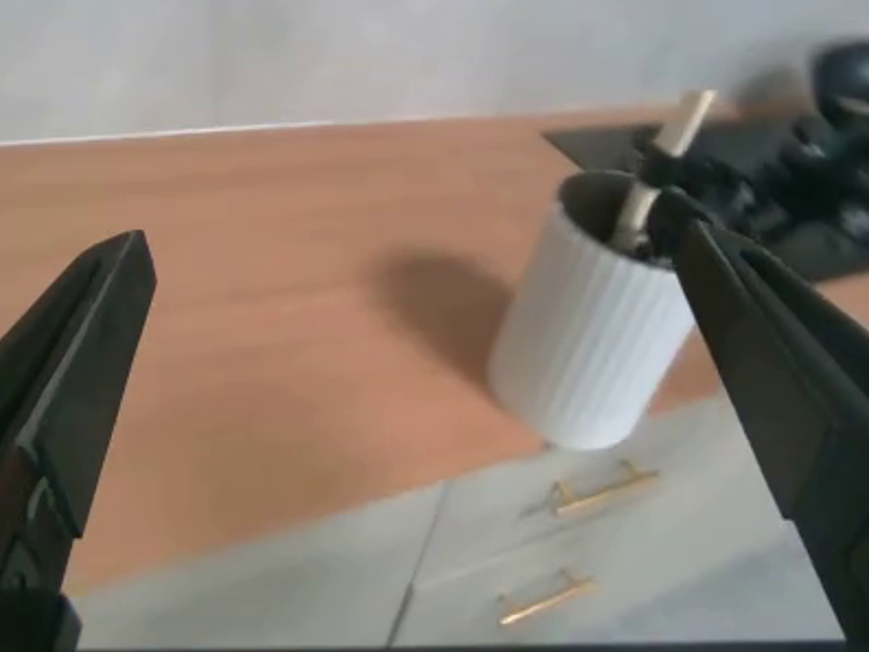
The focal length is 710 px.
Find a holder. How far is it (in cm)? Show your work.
Pixel: (587, 327)
Edge pixels: (523, 280), (679, 348)
Apparent size = sqrt((679 - 523)^2 + (348 - 280)^2) = 170 px
Physical size ≈ 13.5 cm
Distance from the camera = focal length * physical size / apparent size = 710 * 13.5 / 170 = 56.4 cm
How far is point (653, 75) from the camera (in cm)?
126.3
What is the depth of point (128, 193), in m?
0.803
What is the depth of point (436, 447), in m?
0.592
